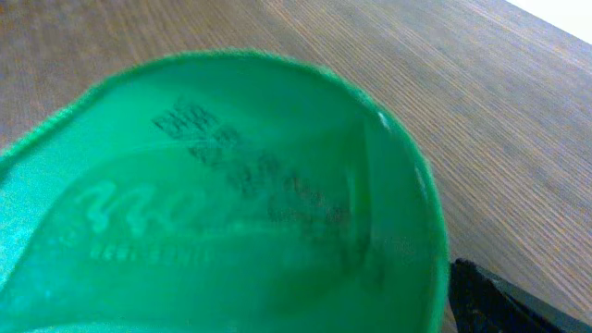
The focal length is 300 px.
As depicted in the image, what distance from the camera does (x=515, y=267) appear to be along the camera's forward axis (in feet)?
0.380

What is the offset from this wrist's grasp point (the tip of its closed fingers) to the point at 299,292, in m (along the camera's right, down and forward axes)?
(0.002, 0.014, 0.019)

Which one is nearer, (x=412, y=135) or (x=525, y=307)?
(x=525, y=307)

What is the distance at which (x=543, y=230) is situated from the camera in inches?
4.86

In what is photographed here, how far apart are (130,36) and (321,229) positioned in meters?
0.189

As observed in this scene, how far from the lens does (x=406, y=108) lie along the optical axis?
0.163 metres

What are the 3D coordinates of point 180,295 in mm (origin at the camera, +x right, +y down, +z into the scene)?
(-43, 50, 114)

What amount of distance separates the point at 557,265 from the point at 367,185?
78 millimetres

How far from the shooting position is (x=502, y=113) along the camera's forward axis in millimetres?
159

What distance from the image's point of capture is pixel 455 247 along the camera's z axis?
121 millimetres

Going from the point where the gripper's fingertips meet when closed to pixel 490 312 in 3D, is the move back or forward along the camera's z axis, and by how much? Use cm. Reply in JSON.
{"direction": "back", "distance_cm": 1.9}

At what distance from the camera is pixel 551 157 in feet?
0.468

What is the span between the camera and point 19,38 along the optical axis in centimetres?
20.9

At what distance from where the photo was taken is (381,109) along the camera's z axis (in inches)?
6.38

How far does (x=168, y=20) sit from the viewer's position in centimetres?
21.5

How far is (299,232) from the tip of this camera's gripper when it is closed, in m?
0.031

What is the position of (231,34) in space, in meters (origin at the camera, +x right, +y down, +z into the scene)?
(-0.042, -0.089, 0.204)

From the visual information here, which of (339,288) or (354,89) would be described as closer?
(339,288)

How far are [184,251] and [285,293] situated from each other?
4.4cm

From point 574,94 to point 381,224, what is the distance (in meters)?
0.140

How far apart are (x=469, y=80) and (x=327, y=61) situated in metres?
0.083

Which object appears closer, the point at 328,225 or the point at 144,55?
the point at 328,225

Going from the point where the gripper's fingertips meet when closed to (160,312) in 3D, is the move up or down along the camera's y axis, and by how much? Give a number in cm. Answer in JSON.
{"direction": "down", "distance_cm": 2.0}

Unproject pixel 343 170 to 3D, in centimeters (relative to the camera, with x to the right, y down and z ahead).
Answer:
(2.3, 0.2, 13.8)

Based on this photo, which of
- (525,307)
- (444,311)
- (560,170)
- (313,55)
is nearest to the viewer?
(525,307)

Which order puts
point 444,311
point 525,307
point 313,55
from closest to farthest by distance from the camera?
point 525,307, point 444,311, point 313,55

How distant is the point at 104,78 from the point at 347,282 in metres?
0.182
